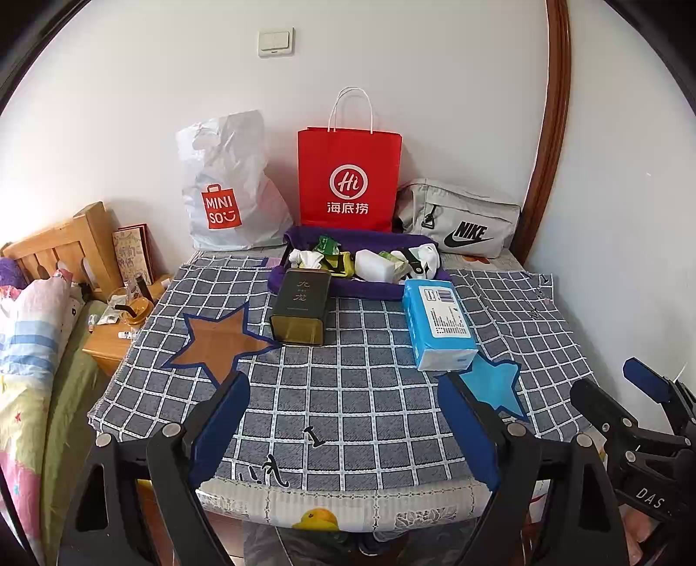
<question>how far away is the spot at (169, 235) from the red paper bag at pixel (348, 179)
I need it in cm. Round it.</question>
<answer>Just about 62 centimetres.</answer>
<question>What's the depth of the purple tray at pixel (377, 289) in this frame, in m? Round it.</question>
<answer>Maybe 0.48 metres.</answer>
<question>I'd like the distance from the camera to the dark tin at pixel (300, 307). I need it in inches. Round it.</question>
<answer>Looks like 15 inches.</answer>
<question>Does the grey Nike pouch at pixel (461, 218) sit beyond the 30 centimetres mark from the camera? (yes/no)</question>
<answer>yes</answer>
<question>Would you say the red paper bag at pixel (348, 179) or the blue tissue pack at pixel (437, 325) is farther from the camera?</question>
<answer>That's the red paper bag.</answer>
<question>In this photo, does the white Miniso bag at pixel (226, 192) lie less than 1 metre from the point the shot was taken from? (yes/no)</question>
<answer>yes</answer>
